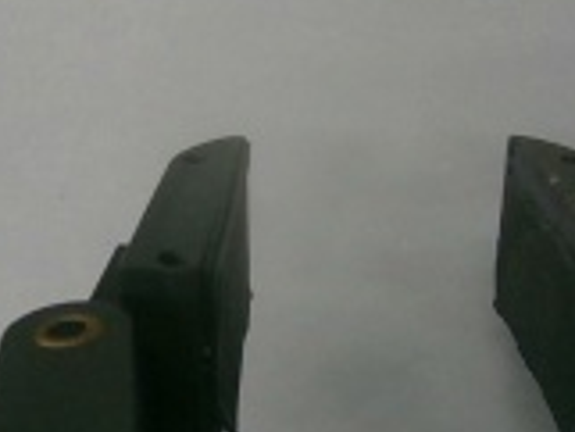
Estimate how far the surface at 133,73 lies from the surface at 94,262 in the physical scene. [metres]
~0.046 metres.

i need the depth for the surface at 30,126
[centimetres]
~17.9 centimetres.

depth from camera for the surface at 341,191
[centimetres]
~13.9 centimetres.

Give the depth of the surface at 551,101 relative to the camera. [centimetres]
~12.9 centimetres.

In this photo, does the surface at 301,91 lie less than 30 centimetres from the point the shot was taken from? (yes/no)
Yes.

